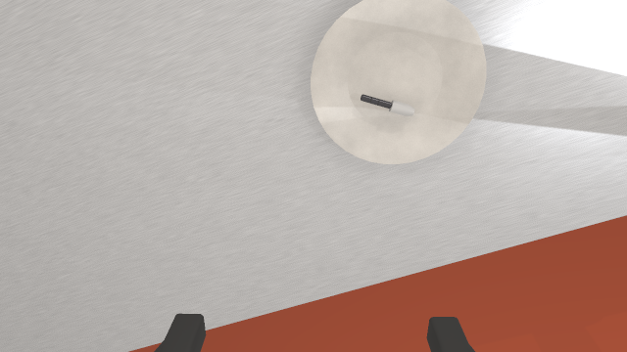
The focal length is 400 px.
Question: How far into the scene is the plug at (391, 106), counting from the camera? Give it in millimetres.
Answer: 381 millimetres

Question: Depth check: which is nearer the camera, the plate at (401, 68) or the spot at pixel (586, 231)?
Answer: The plate at (401, 68)

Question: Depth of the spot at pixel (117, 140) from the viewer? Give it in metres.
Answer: 0.423 metres

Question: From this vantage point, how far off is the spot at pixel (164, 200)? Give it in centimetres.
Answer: 45.2 centimetres

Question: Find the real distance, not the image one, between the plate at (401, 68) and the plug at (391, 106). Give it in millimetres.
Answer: 35 millimetres

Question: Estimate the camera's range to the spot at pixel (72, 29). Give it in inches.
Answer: 14.9 inches

